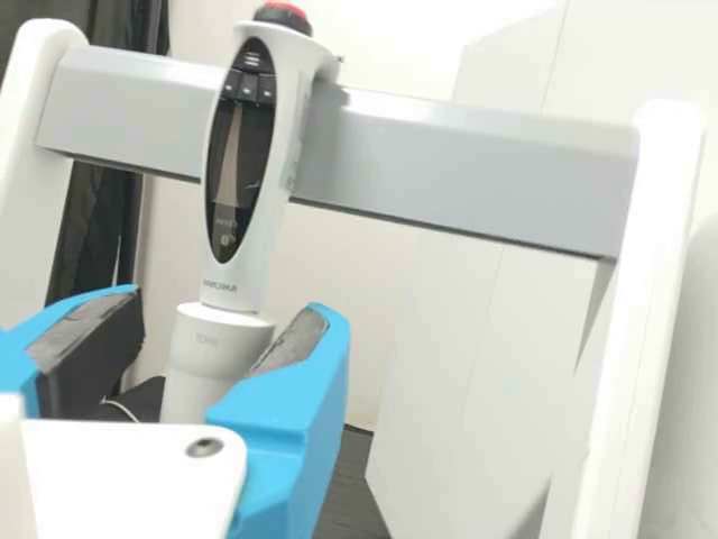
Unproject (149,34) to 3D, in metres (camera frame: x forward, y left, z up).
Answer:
(1.001, 0.432, 0.475)

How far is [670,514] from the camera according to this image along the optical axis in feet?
0.674

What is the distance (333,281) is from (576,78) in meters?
0.753

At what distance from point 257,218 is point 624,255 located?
132mm

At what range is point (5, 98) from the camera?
8.71 inches

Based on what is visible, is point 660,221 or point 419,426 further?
point 419,426

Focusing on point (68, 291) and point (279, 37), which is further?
point (68, 291)

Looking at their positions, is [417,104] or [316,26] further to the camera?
[316,26]

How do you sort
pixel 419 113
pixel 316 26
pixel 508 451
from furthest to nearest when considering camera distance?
pixel 316 26 → pixel 508 451 → pixel 419 113

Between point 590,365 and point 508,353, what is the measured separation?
5.17 inches

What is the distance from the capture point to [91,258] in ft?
3.468

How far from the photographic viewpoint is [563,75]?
30.1 cm

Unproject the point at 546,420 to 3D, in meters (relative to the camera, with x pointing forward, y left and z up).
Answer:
(0.271, -0.101, -0.084)

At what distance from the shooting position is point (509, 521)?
0.945 ft

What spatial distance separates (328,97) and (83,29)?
0.991m

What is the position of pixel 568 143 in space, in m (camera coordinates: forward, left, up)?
(0.183, -0.076, 0.047)

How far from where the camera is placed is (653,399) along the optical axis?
16.7 cm

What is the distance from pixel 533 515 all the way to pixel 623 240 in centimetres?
17.3

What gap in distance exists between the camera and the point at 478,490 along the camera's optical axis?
0.321 meters

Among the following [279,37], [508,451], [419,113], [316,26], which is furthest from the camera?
[316,26]

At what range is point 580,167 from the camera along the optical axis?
0.597 ft

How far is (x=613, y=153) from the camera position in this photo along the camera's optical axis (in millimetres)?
181

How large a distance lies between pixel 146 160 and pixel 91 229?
965mm
